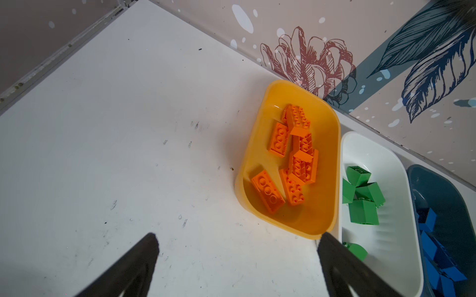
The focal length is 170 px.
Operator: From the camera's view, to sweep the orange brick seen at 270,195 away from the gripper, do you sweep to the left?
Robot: no
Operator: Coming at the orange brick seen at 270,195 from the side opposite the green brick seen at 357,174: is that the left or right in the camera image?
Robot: left
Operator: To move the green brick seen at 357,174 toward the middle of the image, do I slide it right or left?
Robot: left
